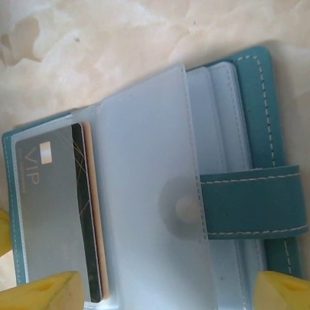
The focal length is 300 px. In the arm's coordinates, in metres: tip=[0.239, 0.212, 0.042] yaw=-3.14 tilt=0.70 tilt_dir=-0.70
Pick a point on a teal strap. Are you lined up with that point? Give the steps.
Teal strap: at (251, 203)
Spot straight below the gripper: (197, 268)
Offset right in the image ≈ 0.020 m
Offset up in the image ≈ 0.025 m
Image right, in the arm's axes = (cos(yaw), sin(yaw)) = (cos(-3.14), sin(-3.14)) = (-1.000, -0.002)
Image up, in the arm's axes = (-sin(yaw), cos(yaw)) = (0.002, -1.000)
Move = offset right · image right + offset up · image up = 0.020 · (-1.000, -0.002) + 0.025 · (0.002, -1.000) = (-0.020, -0.025) m
New position = tip + move = (0.239, 0.212) + (-0.020, -0.025) = (0.219, 0.187) m
Distance to move = √((-0.020)² + (-0.025)²) = 0.032 m
Lined up (within 0.02 m)? 0.032 ≥ 0.02, so no
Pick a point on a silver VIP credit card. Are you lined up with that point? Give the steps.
Silver VIP credit card: at (52, 207)
Spot straight below the gripper: (197, 268)
Offset right in the image ≈ -0.083 m
Offset up in the image ≈ 0.016 m
Image right, in the arm's axes = (cos(yaw), sin(yaw)) = (cos(-3.14), sin(-3.14)) = (-1.000, -0.002)
Image up, in the arm's axes = (-sin(yaw), cos(yaw)) = (0.002, -1.000)
Move = offset right · image right + offset up · image up = -0.083 · (-1.000, -0.002) + 0.016 · (0.002, -1.000) = (0.083, -0.016) m
New position = tip + move = (0.239, 0.212) + (0.083, -0.016) = (0.322, 0.196) m
Distance to move = √(0.083² + (-0.016)²) = 0.085 m
Lined up (within 0.02 m)? 0.085 ≥ 0.02, so no
